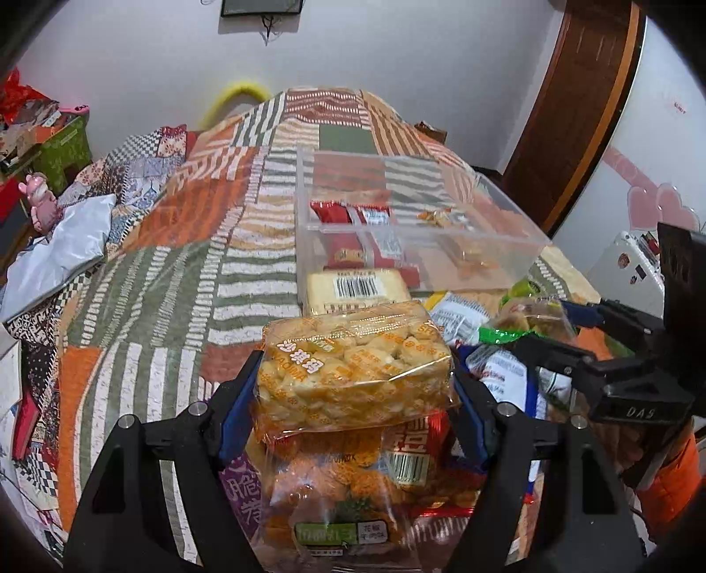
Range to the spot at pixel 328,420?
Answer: ~8.7 cm
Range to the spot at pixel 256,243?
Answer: ~27.1 cm
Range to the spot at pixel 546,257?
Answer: ~36.3 cm
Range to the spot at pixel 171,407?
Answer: ~14.1 cm
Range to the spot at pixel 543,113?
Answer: ~143.8 cm
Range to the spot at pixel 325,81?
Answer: ~120.5 cm
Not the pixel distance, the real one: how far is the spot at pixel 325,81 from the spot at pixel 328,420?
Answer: ~163.9 cm
